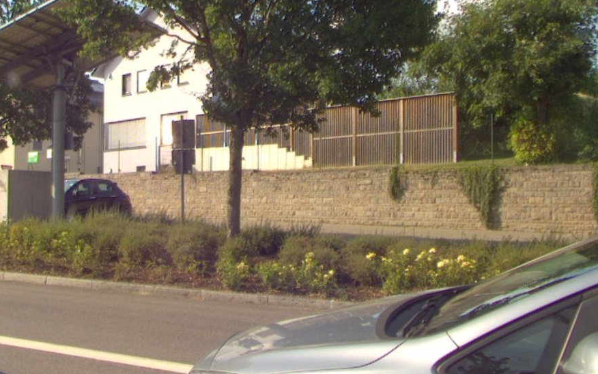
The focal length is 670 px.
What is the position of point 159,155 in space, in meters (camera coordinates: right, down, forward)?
(-8.36, -1.81, 39.55)

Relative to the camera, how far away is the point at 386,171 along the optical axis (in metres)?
25.0

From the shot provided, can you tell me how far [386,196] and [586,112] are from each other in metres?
8.53

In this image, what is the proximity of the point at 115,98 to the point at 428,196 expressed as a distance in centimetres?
2515

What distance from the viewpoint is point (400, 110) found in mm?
27240

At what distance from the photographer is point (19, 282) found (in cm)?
1040

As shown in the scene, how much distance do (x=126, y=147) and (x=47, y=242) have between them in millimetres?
30631

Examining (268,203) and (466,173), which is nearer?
(466,173)

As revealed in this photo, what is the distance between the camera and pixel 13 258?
11653 mm

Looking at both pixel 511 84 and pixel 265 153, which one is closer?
pixel 511 84

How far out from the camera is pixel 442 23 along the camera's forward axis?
33.2ft

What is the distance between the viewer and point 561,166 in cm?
2170

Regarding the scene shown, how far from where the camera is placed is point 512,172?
2246 centimetres

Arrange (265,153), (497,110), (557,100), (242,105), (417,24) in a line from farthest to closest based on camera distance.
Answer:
(265,153), (557,100), (497,110), (242,105), (417,24)

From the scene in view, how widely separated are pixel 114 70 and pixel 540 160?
2790cm

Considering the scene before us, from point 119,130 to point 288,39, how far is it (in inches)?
1347

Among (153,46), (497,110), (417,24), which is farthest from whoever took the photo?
(497,110)

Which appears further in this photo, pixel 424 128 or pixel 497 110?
pixel 424 128

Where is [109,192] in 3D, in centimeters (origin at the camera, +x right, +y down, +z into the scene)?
(-630, 19, 2170)

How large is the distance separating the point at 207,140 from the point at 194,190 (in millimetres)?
4523

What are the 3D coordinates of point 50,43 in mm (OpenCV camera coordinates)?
(-5475, -3083, 14111)

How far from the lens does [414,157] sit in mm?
26824

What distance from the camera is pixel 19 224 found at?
1274 cm
